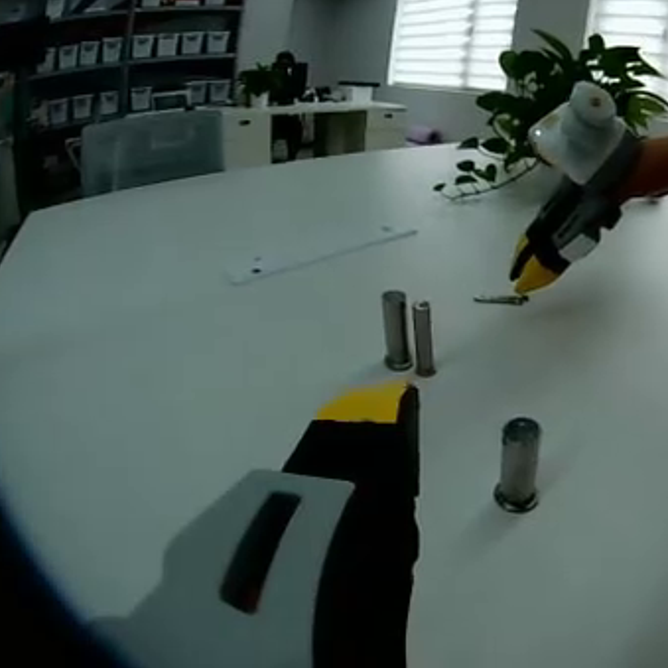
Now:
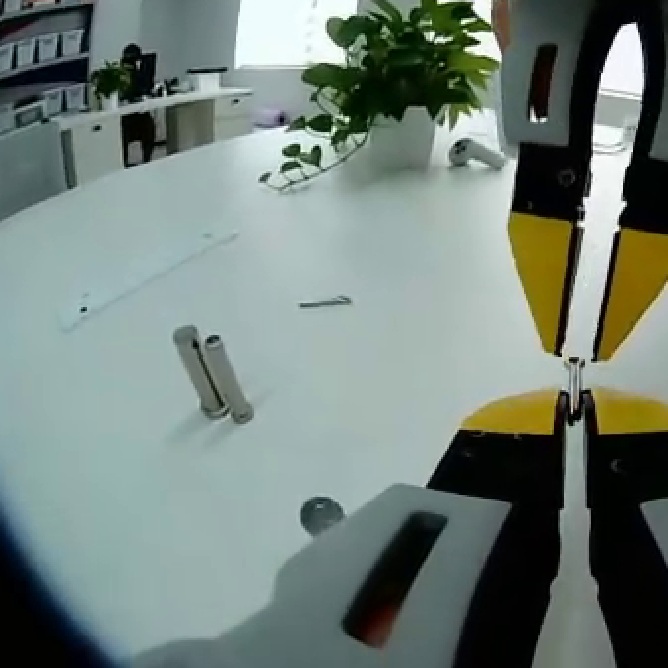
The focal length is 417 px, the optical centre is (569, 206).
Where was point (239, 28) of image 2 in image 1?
[392, 48]
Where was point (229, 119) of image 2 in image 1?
[382, 131]
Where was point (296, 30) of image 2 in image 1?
[450, 55]
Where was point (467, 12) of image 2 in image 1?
[633, 57]
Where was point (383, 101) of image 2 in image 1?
hidden
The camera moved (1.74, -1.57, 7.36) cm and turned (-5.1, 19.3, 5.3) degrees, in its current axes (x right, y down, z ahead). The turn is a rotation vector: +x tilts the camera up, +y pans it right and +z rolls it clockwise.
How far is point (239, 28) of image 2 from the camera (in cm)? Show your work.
Match in image 1: (392, 48)
Lens distortion: too large to triangulate
Depth ≈ 277.4 cm
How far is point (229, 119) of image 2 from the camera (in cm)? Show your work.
Match in image 1: (382, 131)
Lens distortion: too large to triangulate
Depth ≈ 222.1 cm
